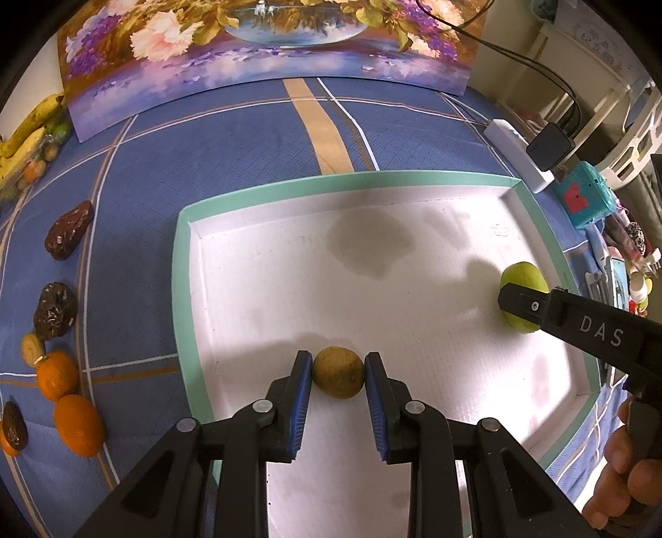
[request] Farther one, pixel column 491, row 100 or pixel column 192, row 427?
(A) pixel column 491, row 100 (B) pixel column 192, row 427
[reply] (A)
[request] Farther one, pixel column 476, row 265 or pixel column 146, row 312?
(A) pixel column 476, row 265 (B) pixel column 146, row 312
[reply] (A)
[request] Farther one, pixel column 510, row 168 or pixel column 188, row 123?
(A) pixel column 510, row 168 (B) pixel column 188, row 123
[reply] (A)
[request] How far away from the viewer does pixel column 225, row 351 sit?
(A) 12 centimeters (B) 25 centimeters
[reply] (A)
[request] If I drew a straight line from pixel column 192, row 427 to pixel column 225, row 351, how long would it be?
(A) 7 centimeters (B) 4 centimeters (C) 12 centimeters
[reply] (A)
[request] Work out how far pixel column 188, row 123 is from pixel column 146, row 312.
(A) 19 centimeters (B) 13 centimeters
[reply] (A)
[request] How far off is pixel column 510, row 168 from pixel column 491, row 100?
(A) 6 centimeters (B) 31 centimeters (C) 10 centimeters (D) 18 centimeters
[reply] (B)
